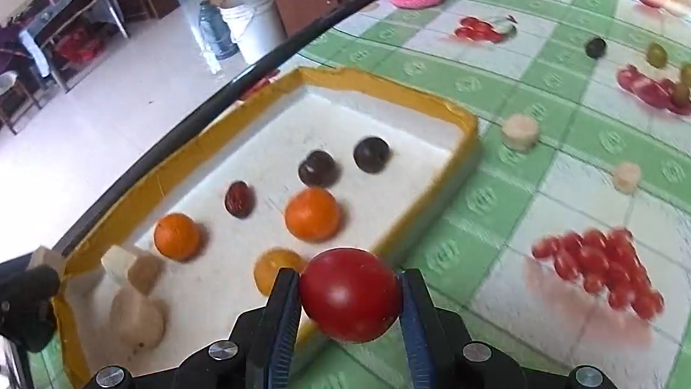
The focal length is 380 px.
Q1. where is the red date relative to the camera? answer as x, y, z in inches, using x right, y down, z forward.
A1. (-3.0, 0.5, 10.7)

